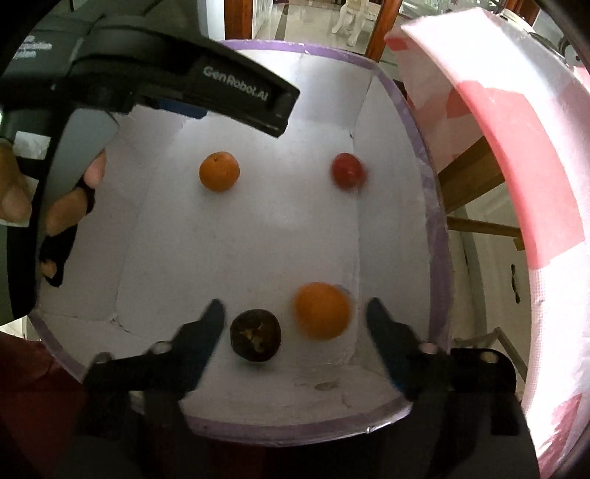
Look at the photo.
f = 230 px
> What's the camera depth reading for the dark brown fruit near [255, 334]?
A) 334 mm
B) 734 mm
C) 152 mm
C
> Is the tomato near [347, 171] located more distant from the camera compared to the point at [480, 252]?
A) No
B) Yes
A
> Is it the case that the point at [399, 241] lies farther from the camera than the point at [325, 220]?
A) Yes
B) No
B
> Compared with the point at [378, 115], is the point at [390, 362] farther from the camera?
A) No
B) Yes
A
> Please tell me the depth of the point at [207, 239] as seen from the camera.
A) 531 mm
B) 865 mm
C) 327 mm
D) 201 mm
D
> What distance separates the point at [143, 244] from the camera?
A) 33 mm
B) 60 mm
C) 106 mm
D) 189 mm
D
